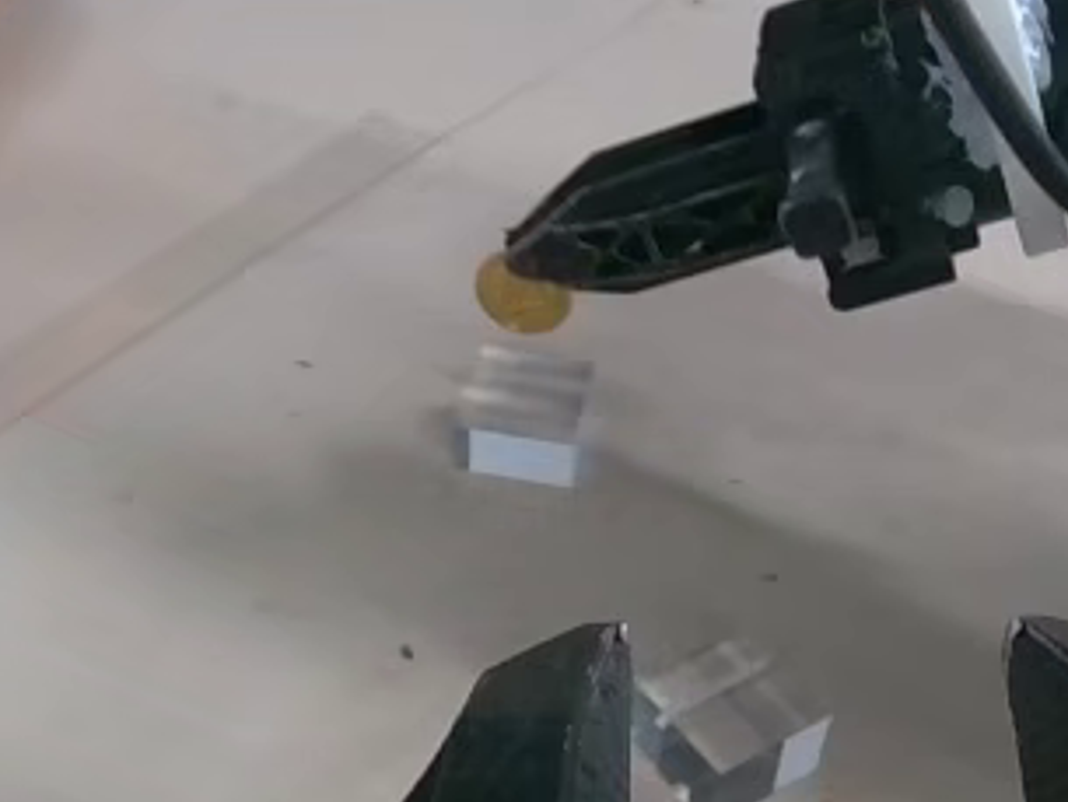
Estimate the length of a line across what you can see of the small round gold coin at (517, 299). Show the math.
Physical size ≈ 2.3 cm
Edge pixels: (476, 277), (562, 324)
Size in the image = sqrt((562 - 476)^2 + (324 - 277)^2) = 98 px
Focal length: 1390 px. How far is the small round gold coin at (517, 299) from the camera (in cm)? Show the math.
Distance = focal length * physical size / size in the image = 1390 * 2.3 / 98 = 32.6 cm
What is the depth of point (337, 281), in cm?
38.2
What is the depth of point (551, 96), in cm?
47.9
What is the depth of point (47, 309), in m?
0.356
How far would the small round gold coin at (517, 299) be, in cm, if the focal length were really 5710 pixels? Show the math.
Distance = focal length * physical size / size in the image = 5710 * 2.3 / 98 = 134.0 cm
